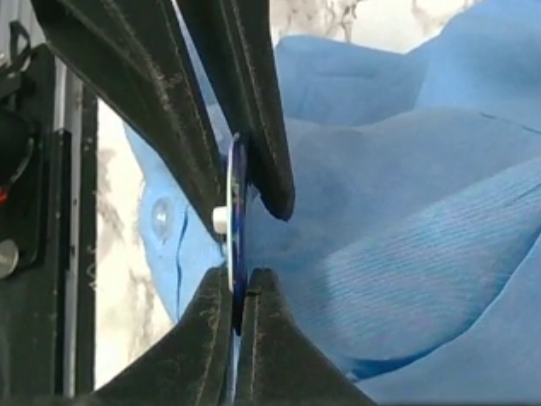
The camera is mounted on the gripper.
How far does the camera sit from the spot at pixel 152,377?
Options: 34 centimeters | 9 centimeters | 17 centimeters
Answer: 9 centimeters
Which of the spot at pixel 362,345 and the spot at pixel 364,81 is the camera farther from?
Options: the spot at pixel 362,345 | the spot at pixel 364,81
Answer: the spot at pixel 364,81
distance from camera to the spot at pixel 58,236?
Options: 49 centimeters | 91 centimeters
Answer: 49 centimeters
How much more distant from the viewpoint is the spot at pixel 507,103 than the spot at pixel 270,374?
Options: 42 centimeters | 12 centimeters | 22 centimeters
Answer: 22 centimeters
The spot at pixel 152,377 from the spot at pixel 362,345, distance?
Options: 4 centimeters | 8 centimeters
Answer: 8 centimeters
Taking depth into account, what's the distance between the spot at pixel 507,103 and the spot at pixel 270,374?
Options: 18 centimeters | 25 centimeters
Answer: 25 centimeters
